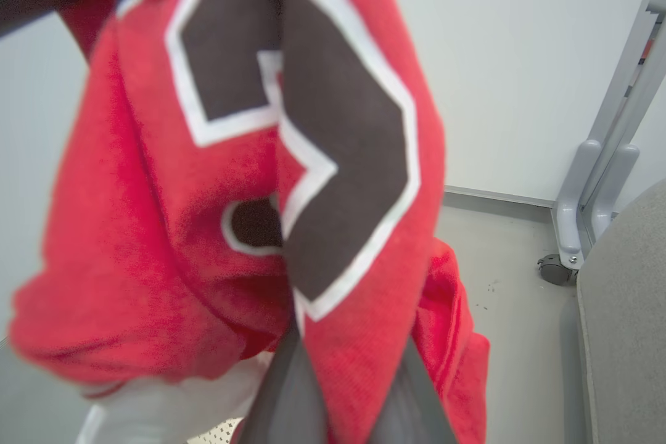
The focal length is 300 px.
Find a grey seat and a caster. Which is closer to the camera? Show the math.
Grey seat: at (654, 275), depth ≈ 30.3 cm
Caster: at (555, 273), depth ≈ 59.5 cm
Depths: 30.3 < 59.5
Answer: grey seat
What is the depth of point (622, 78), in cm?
51.7
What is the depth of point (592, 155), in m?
0.596
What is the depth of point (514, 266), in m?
0.650
